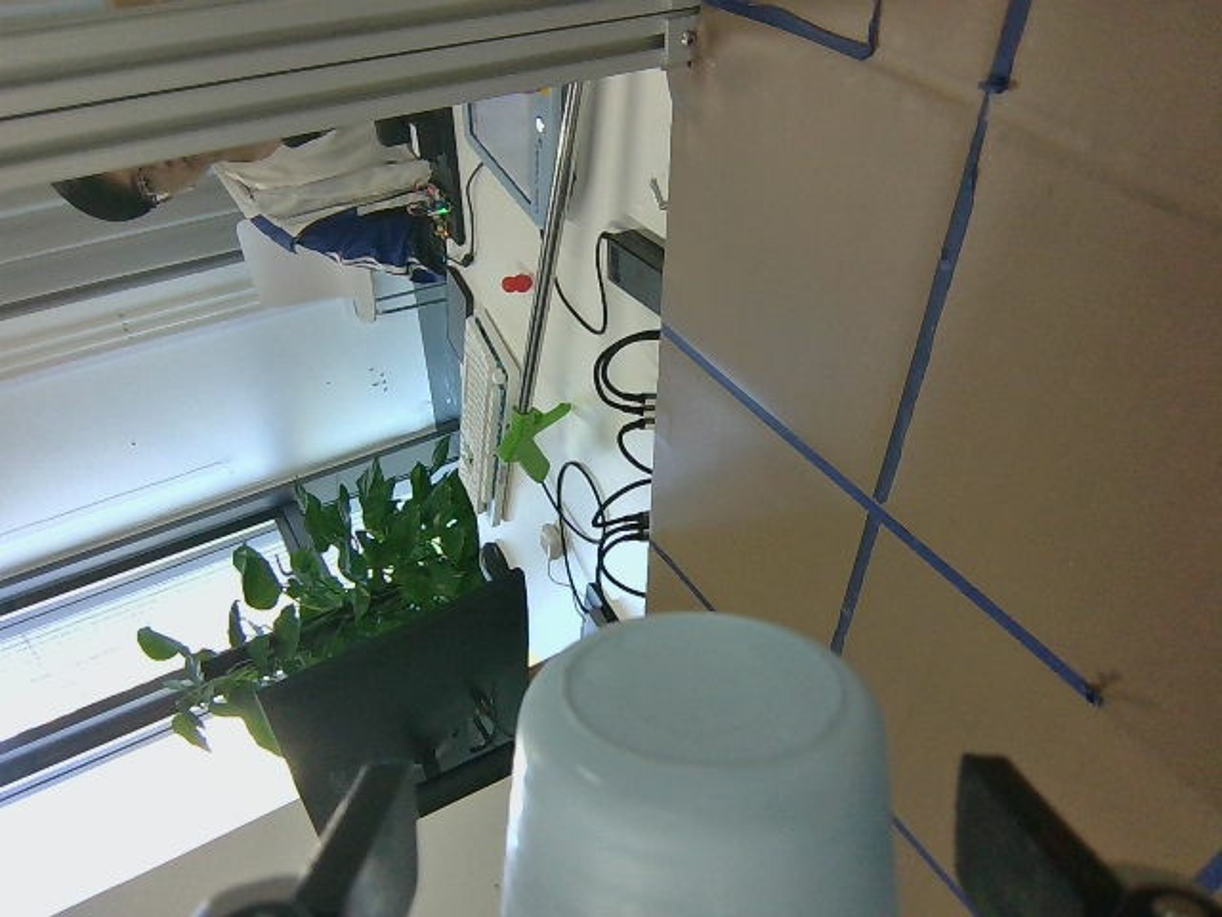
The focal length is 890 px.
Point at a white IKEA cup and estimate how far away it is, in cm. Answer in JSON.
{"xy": [701, 755], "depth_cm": 12.4}
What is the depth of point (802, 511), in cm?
61.4
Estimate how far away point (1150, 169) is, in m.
0.336
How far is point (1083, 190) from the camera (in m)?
0.362
